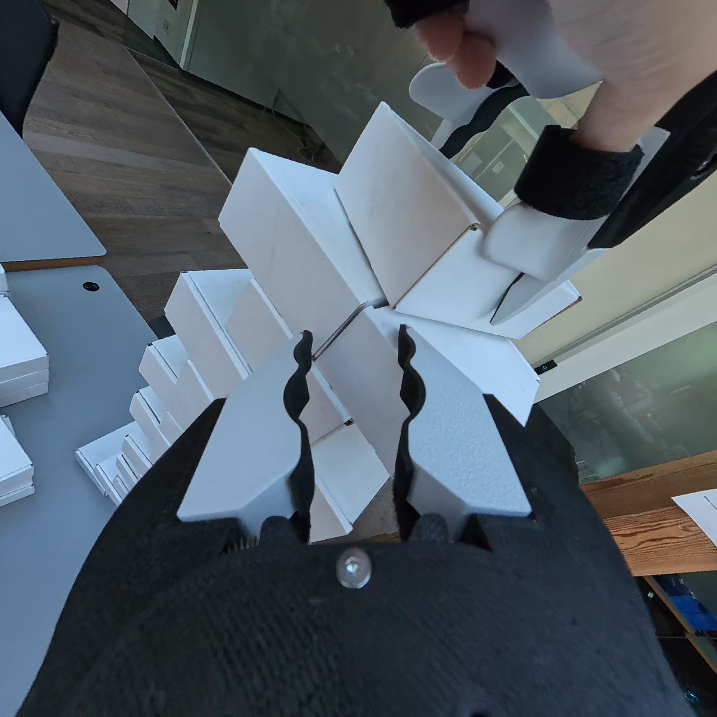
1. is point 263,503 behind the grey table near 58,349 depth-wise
No
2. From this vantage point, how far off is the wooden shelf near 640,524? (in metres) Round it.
Its depth is about 0.74 metres.
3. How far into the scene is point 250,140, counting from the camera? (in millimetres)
I'd estimate 3615 millimetres.
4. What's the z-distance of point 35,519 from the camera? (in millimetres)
Roughly 570 millimetres from the viewpoint.
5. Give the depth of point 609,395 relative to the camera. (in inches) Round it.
74 inches, roughly.
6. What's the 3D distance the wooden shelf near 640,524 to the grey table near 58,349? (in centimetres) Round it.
About 149 centimetres.
